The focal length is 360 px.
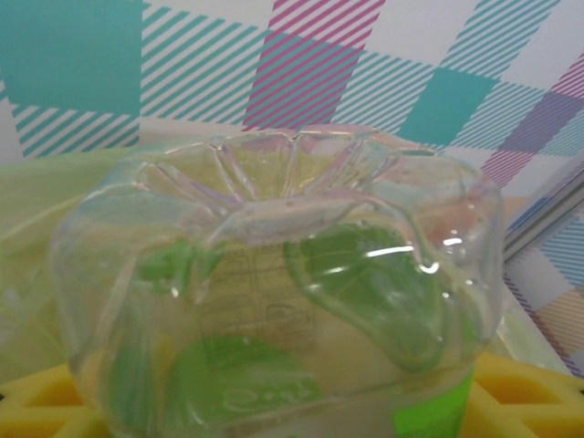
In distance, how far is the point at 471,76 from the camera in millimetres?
361

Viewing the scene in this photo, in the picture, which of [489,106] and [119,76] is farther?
[489,106]

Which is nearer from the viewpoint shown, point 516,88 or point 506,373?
point 506,373

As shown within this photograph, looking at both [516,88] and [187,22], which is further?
[516,88]

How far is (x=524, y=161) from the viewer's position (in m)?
0.514

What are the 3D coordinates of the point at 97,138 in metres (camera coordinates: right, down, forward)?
(-0.157, -0.068, 0.295)

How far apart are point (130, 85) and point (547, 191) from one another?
2.169 feet

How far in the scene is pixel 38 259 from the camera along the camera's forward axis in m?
0.157

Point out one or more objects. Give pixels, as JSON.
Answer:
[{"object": "green label", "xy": [374, 283]}]

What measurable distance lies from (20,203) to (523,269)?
81.7cm

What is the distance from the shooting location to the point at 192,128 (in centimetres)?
31.5

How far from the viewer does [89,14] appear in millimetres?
228

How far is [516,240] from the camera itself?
0.694 m

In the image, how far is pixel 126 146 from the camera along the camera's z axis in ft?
1.016

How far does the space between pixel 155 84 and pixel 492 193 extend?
0.493 m

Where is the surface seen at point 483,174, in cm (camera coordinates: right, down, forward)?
(27.6, -6.4, 50.0)

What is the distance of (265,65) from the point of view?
289 mm

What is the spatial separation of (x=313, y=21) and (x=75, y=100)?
0.191 m
